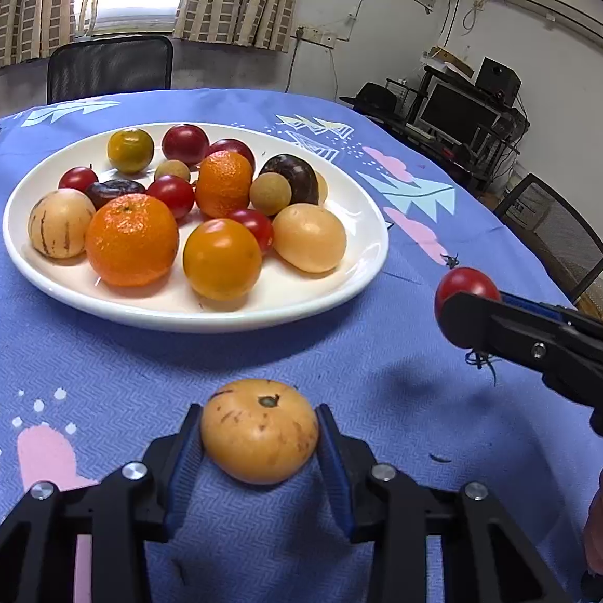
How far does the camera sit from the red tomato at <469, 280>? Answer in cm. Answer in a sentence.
The distance between the lens and the red tomato at <469, 280> is 10.0 cm.
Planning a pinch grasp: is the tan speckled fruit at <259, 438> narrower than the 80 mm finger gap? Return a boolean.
true
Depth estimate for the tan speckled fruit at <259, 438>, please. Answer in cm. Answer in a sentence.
The tan speckled fruit at <259, 438> is at a depth of 9.4 cm.
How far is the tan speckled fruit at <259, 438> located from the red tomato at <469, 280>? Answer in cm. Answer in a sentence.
Taking depth into account, the tan speckled fruit at <259, 438> and the red tomato at <469, 280> are 9.5 cm apart.
